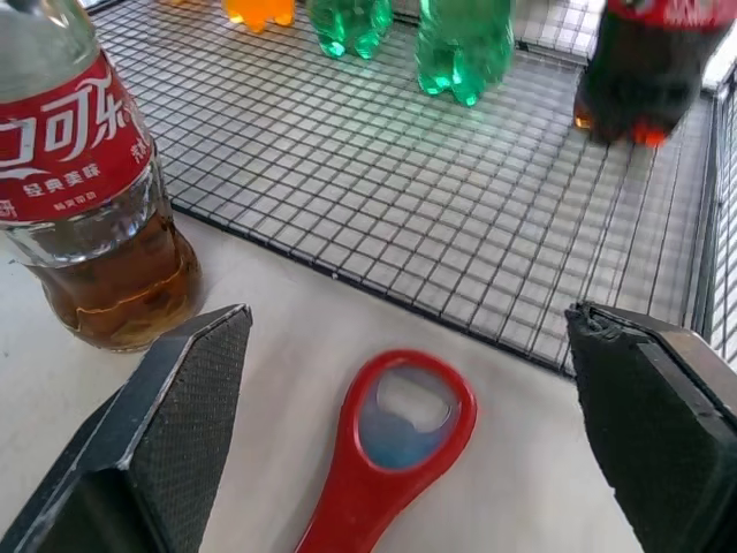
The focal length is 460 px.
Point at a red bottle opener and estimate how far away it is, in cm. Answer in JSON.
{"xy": [387, 460], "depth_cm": 15.1}
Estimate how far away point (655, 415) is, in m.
0.068
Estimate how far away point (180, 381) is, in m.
0.068
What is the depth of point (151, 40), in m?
0.346
